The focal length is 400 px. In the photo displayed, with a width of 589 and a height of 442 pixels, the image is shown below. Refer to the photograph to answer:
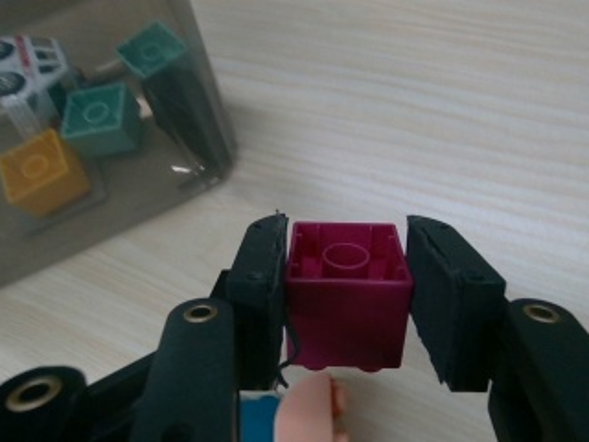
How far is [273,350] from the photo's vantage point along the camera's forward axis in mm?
77

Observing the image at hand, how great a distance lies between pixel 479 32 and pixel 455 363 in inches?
9.05

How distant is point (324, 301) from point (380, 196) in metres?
0.116

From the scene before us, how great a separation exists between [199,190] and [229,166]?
2.0 centimetres

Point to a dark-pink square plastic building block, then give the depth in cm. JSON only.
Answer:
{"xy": [346, 293], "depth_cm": 9.2}

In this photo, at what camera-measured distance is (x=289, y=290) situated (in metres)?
0.092

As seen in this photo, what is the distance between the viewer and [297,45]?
0.255 meters

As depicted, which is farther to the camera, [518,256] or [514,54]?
[514,54]

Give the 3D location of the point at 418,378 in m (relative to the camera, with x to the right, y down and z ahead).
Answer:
(0.051, 0.064, 0.160)

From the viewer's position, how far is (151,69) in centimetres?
22.2

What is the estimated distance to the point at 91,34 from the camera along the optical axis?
258 millimetres

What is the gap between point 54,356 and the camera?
0.624 feet

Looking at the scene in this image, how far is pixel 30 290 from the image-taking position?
20.8 cm

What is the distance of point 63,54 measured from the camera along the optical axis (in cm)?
23.1

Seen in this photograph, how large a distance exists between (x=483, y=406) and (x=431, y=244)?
0.103 m

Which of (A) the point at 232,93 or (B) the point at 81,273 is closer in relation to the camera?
(B) the point at 81,273

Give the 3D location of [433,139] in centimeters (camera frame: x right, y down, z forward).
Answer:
(7.4, -4.3, 20.9)

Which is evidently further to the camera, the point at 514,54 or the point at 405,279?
the point at 514,54
